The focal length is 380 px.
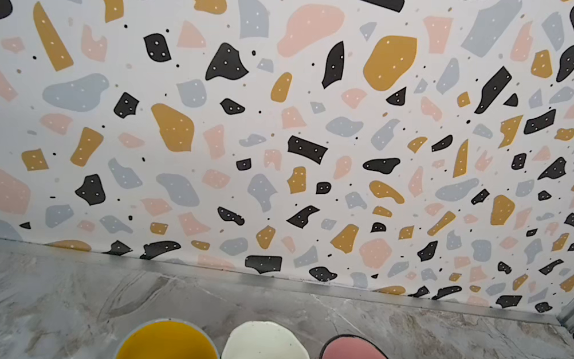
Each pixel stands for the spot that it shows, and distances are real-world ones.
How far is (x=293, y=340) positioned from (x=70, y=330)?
24.2 cm

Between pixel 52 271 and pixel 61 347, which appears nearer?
pixel 61 347

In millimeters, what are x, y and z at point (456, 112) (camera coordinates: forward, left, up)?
(484, -219, 80)

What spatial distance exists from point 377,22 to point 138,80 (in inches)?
10.12

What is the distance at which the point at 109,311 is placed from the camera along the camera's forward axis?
0.450m

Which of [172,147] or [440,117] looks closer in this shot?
[172,147]

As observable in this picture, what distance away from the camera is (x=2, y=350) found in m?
0.387

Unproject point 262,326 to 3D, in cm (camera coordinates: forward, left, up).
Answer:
(36.9, 2.3, -13.0)

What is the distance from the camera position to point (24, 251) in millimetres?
477

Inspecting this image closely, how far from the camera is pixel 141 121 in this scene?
1.419 ft

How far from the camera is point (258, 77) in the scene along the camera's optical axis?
0.423 m

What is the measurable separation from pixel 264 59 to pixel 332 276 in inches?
14.09

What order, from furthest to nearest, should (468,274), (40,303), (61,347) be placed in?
(468,274) → (40,303) → (61,347)

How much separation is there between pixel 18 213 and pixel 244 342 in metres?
0.323

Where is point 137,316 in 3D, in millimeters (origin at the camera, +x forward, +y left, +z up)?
(456, 172, -148)

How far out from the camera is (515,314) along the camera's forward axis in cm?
74.2

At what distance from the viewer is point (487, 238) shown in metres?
0.629

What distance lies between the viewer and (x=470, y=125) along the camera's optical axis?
49.9 cm

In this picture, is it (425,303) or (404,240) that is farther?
(425,303)

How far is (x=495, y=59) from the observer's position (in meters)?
0.451

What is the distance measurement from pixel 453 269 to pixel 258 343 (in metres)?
0.437

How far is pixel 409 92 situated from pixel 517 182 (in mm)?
248

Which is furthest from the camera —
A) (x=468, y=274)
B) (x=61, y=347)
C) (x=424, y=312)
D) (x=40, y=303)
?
(x=468, y=274)
